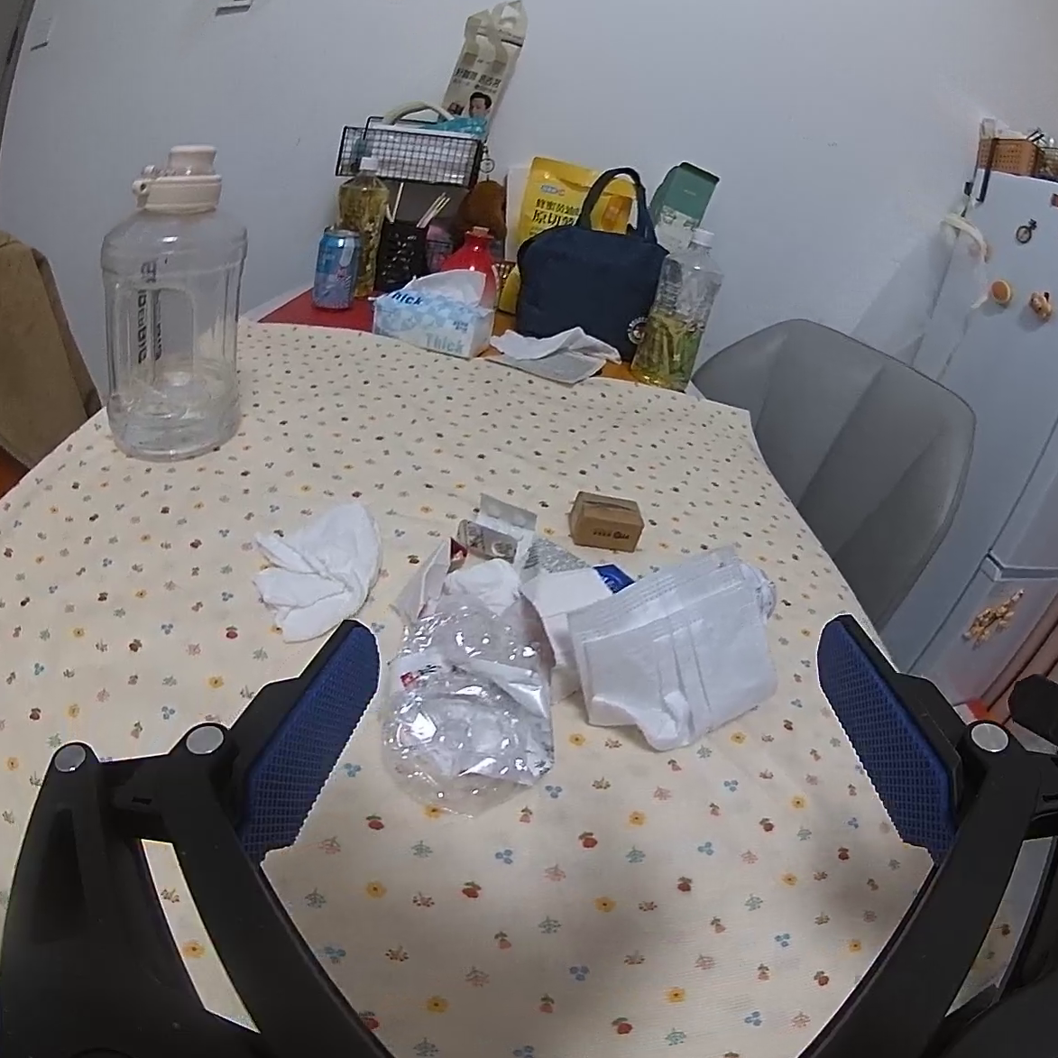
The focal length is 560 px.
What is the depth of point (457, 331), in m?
0.639
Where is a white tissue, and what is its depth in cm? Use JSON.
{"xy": [326, 565], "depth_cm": 27.9}
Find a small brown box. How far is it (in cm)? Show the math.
Location: (607, 523)
Opposite edges: (570, 516), (642, 527)
Span in the image = √((642 − 570)² + (527 − 516)²) = 73 px
Actual span ≈ 5.2 cm
Distance from the camera = focal length × actual span / span in the image = 560 × 5.2 / 73 = 39.9 cm
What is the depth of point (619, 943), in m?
0.156
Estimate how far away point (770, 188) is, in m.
1.052
